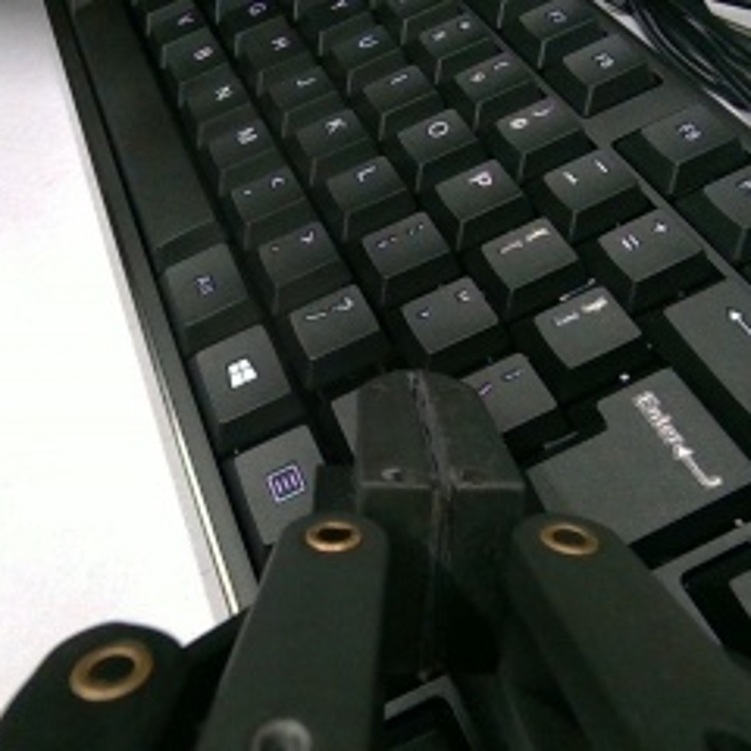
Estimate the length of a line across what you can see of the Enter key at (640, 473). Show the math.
True size ~ 2.0 cm
Edge pixels: (605, 432), (696, 539)
Apparent size = sqrt((696 - 605)**2 + (539 - 432)**2) = 140 px
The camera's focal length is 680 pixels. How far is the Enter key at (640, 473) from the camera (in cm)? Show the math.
Depth = focal length * true size / apparent size = 680 * 2.0 / 140 = 9.7 cm
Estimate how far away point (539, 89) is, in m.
0.149
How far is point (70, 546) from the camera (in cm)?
13.4
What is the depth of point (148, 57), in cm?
18.9
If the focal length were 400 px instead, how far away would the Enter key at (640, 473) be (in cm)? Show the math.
Depth = focal length * true size / apparent size = 400 * 2.0 / 140 = 5.7 cm
